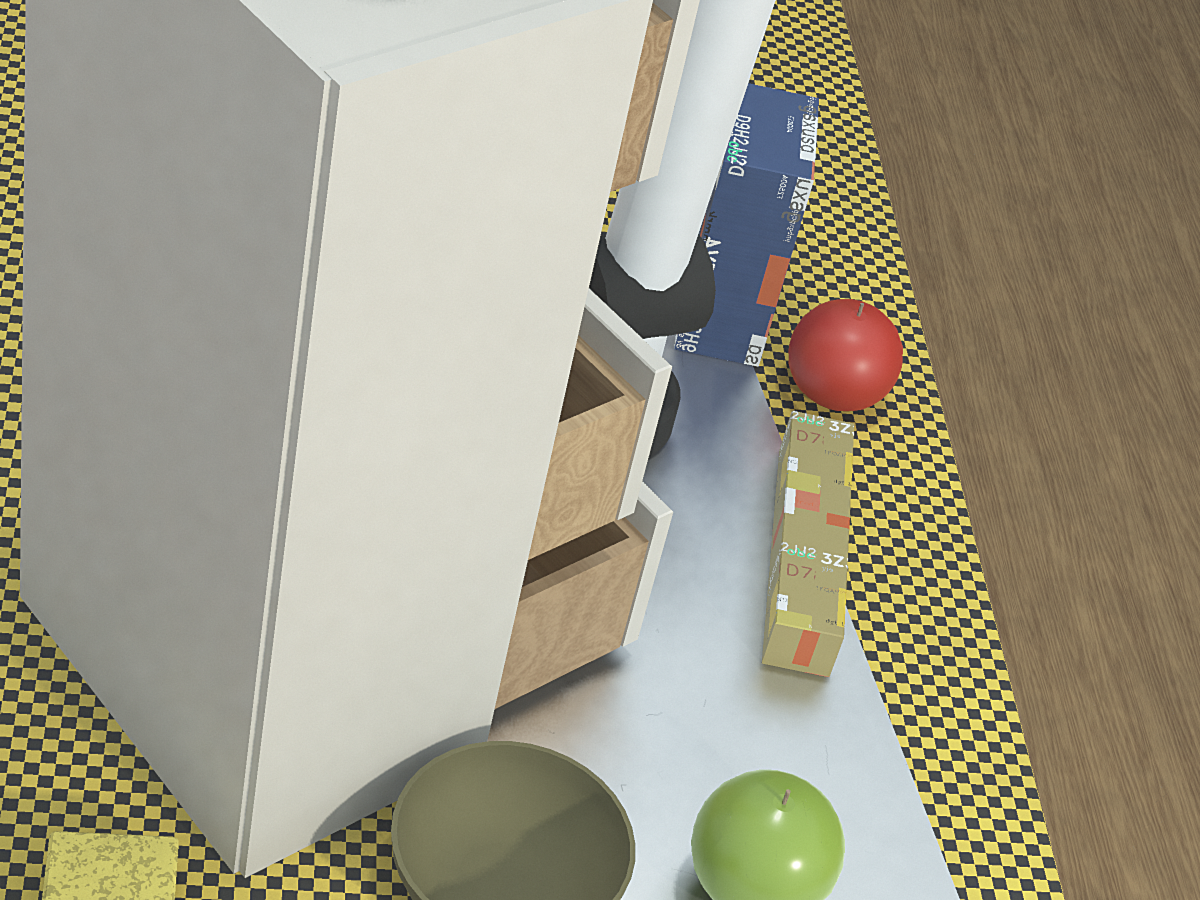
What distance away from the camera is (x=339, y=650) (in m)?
1.168

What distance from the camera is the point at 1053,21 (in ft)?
12.003

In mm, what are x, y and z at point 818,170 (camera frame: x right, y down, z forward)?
(171, -219, 1826)

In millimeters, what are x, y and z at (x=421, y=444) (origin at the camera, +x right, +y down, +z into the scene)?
(-84, -3, 1098)

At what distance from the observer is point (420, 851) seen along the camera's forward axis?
127.1 centimetres

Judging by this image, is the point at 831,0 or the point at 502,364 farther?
the point at 831,0

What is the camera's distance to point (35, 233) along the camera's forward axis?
117.3 centimetres

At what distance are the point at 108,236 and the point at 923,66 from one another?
2540 mm

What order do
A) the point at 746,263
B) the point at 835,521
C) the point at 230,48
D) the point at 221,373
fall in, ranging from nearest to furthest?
the point at 230,48
the point at 221,373
the point at 835,521
the point at 746,263

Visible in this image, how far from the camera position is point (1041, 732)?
8.384 feet

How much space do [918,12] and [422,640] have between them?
8.471ft

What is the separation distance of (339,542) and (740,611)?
419mm

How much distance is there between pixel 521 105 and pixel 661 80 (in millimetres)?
105

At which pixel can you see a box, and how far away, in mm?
(755, 220), 1554 mm

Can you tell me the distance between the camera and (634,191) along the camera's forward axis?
4.633 ft

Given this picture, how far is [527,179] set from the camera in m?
1.020

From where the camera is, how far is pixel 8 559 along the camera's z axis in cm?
138.9

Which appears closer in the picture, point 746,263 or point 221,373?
point 221,373
